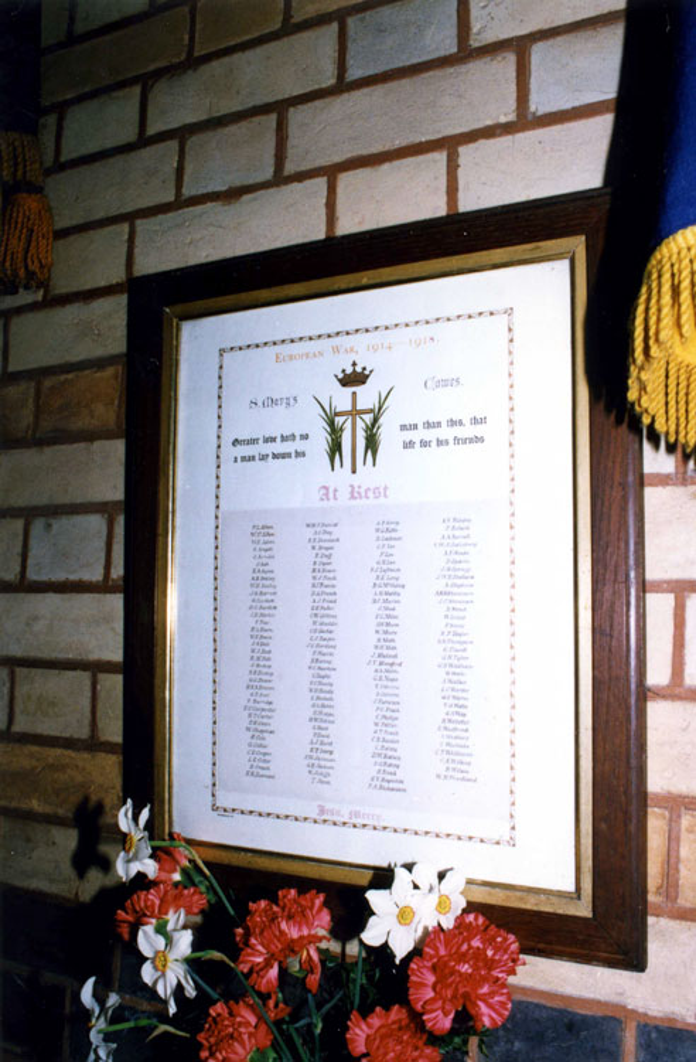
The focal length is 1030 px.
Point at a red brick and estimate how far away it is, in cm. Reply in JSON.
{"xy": [81, 402], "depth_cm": 106.2}
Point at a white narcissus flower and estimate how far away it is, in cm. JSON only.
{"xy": [167, 959], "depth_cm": 78.0}
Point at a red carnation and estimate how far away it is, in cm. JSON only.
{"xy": [464, 974], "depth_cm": 70.8}
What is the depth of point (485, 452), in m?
0.85
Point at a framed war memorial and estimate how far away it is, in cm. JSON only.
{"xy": [392, 569], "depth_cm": 87.7}
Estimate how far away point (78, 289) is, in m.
1.08
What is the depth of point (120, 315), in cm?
104.6
